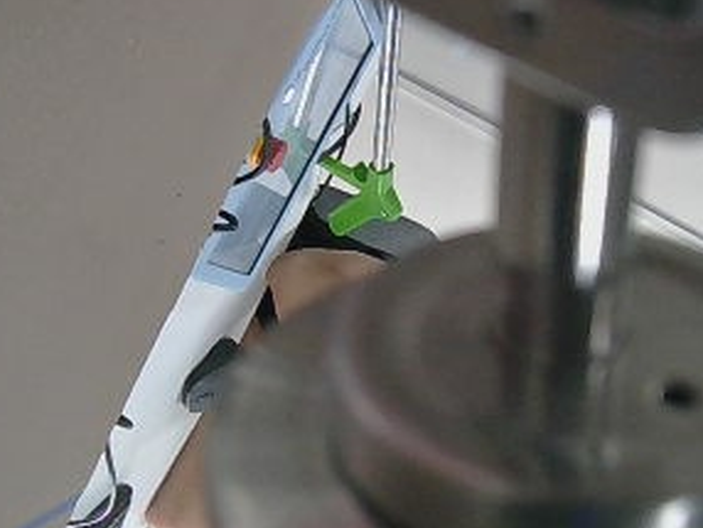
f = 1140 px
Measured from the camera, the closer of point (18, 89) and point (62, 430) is point (18, 89).
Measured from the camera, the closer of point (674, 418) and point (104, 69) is point (674, 418).
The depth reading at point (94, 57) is 0.438 m.
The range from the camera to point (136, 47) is 0.467 m.
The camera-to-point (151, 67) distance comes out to 0.489 m.
